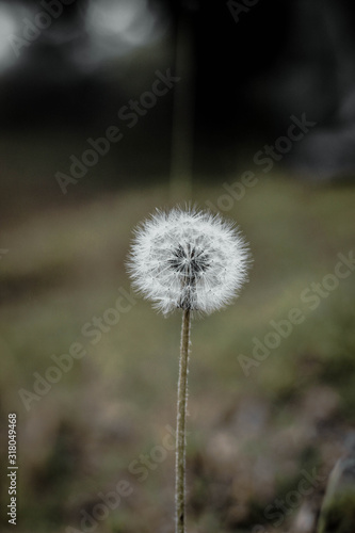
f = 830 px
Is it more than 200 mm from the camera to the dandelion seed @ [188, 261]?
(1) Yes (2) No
1
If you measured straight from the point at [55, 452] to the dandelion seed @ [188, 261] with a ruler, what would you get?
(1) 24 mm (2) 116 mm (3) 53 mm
2
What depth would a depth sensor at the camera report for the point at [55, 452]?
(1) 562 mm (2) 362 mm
2
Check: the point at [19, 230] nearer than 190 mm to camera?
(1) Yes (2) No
2
